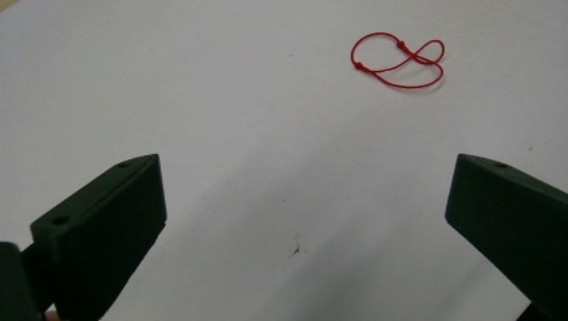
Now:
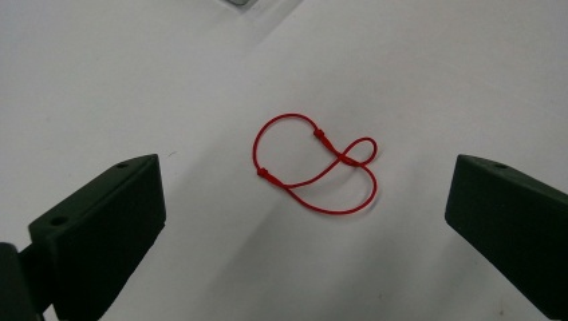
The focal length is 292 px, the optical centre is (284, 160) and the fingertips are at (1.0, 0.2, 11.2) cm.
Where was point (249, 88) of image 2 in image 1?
[348, 18]
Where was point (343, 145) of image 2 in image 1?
[417, 46]
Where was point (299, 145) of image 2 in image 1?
[385, 52]
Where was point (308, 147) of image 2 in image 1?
[392, 53]
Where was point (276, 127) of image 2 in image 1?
[368, 42]
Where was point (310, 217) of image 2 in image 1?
[390, 92]
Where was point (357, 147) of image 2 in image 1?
[428, 48]
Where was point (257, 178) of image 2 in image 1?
[354, 69]
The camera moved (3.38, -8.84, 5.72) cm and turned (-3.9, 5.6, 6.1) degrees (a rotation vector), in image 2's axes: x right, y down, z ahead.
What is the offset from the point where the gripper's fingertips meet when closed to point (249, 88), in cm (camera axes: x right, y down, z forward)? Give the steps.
Match in image 1: (348, 18)
Lens distortion: small
Without the rotation = (348, 18) rotated by (3.9, -5.6, -6.1) degrees = (304, -10)
Parallax in y = -10 − 88 = -98 px
Pixels from centre = -10 − 160 = -170 px
Depth = (focal length × move down − pixels from centre × move ahead) / parallax = (292 × (-8.84) − (-170) × 5.72) / (-98) = (-2581.28 − (-972.4)) / (-98) = -1608.88 / (-98) = 16.4 cm
Right of the camera = (x − centre x) × depth / focal length = (249 − 284) × 16.4 / 292 = -2.0 cm
Down from the camera = (y − centre y) × depth / focal length = (88 − 160) × 16.4 / 292 = -4.0 cm
From the fingertips = (right, down, depth) − fingertips = (-2.0, -4.0, 16.4) − (1.0, 0.2, 11.2) = (-3.0, -4.2, 5.2) cm
Is that point where the fingertips would close? no
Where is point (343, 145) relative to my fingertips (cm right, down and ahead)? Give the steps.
Match in image 1: (417, 46)
Lens distortion: small
Without the rotation = (417, 46) rotated by (3.9, -5.6, -6.1) degrees = (374, 15)
Parallax in y = 15 − 145 = -130 px
Pixels from centre = 15 − 160 = -145 px
Depth = (focal length × move down − pixels from centre × move ahead) / parallax = (292 × (-8.84) − (-145) × 5.72) / (-130) = (-2581.28 − (-829.4)) / (-130) = -1751.88 / (-130) = 13.5 cm
Right of the camera = (x − centre x) × depth / focal length = (343 − 284) × 13.5 / 292 = 2.7 cm
Down from the camera = (y − centre y) × depth / focal length = (145 − 160) × 13.5 / 292 = -0.7 cm
From the fingertips = (right, down, depth) − fingertips = (2.7, -0.7, 13.5) − (1.0, 0.2, 11.2) = (1.7, -0.9, 2.3) cm
Is that point where the fingertips would close? no
